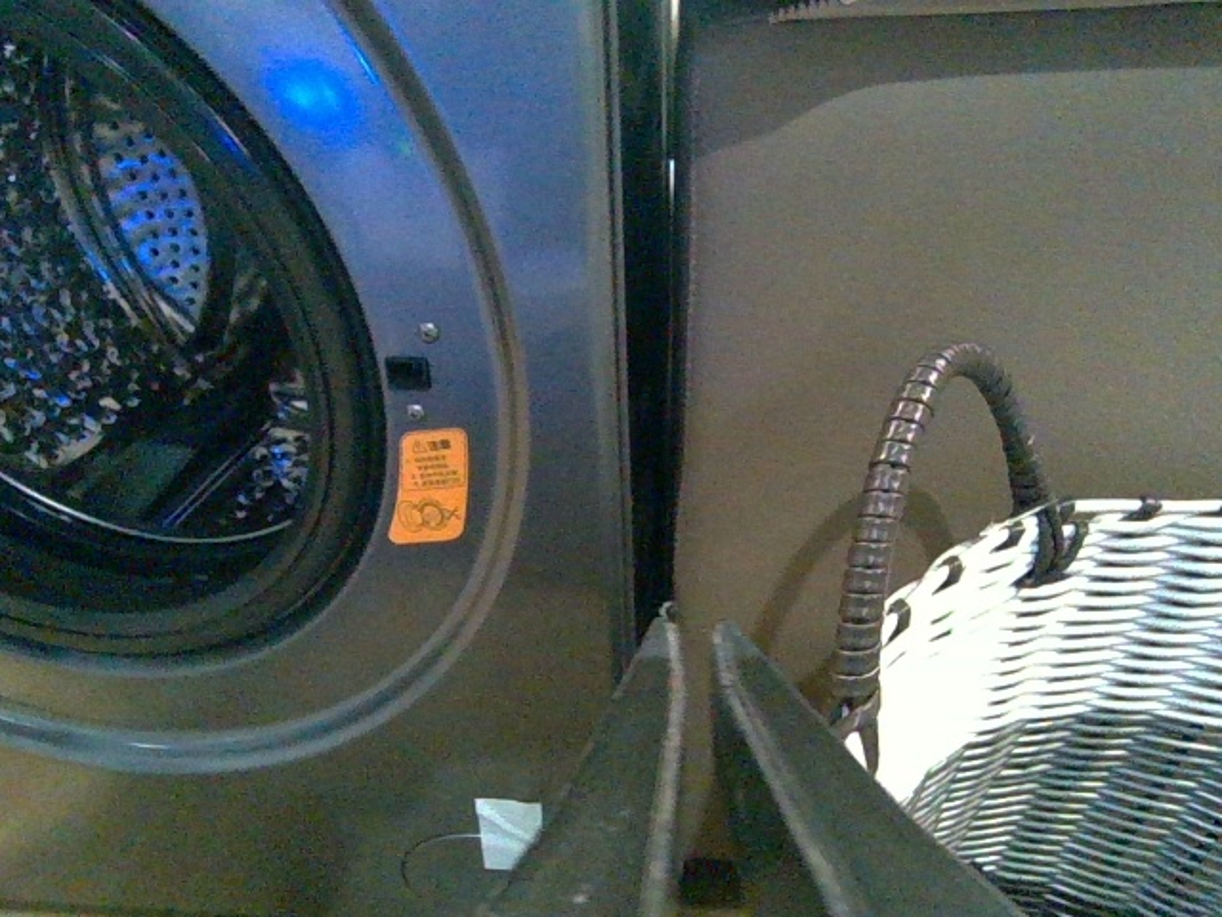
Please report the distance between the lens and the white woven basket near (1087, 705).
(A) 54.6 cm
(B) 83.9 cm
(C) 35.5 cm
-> C
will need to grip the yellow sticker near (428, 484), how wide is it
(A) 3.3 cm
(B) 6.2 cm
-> A
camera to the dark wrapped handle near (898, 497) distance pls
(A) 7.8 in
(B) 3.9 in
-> A
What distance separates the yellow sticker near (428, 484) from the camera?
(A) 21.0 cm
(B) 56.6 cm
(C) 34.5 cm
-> C
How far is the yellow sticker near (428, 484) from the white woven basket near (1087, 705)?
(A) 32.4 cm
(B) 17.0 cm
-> A
